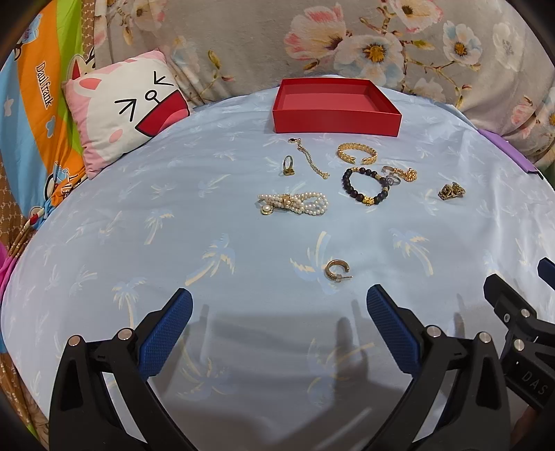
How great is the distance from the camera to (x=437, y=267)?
0.140 m

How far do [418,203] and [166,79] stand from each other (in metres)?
0.684

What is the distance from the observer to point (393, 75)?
461mm

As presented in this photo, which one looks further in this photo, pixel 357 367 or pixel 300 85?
pixel 300 85

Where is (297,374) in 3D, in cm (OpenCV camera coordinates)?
(1.2, 8.9, 10.4)

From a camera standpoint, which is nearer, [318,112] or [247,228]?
[247,228]

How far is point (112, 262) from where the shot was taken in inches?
6.93

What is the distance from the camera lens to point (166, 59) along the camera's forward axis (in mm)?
493

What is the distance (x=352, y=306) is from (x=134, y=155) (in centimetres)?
52.8

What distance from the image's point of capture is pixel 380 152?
0.960ft

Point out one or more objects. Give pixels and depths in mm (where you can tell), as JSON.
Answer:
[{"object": "gold watch", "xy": [451, 190], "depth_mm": 202}, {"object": "ring", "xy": [288, 166]}, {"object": "gold cuff", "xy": [357, 152], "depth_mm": 295}, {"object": "dark bead bracelet", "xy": [364, 185]}, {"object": "thin gold chain", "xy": [310, 163]}, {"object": "gold hoop earring", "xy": [336, 270]}]

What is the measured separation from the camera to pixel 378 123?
1.069ft

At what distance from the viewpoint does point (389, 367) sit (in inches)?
3.81

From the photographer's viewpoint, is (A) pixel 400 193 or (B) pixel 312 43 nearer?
(A) pixel 400 193

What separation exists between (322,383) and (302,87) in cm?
61.0

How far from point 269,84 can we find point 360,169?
1.643 ft

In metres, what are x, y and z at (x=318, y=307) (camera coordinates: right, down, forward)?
(0.028, 0.057, 0.135)

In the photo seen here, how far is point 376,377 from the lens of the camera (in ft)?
0.308
